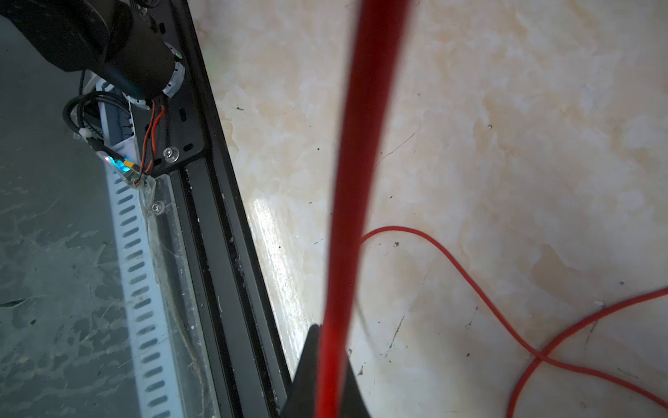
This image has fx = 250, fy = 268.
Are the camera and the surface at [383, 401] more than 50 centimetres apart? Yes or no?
no
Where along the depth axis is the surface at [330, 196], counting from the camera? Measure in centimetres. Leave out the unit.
22.3
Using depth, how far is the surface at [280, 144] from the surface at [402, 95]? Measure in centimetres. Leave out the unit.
12.4
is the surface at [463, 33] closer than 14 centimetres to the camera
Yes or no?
no
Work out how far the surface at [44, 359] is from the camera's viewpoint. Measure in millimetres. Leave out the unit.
226
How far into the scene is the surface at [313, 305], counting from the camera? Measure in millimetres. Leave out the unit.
212
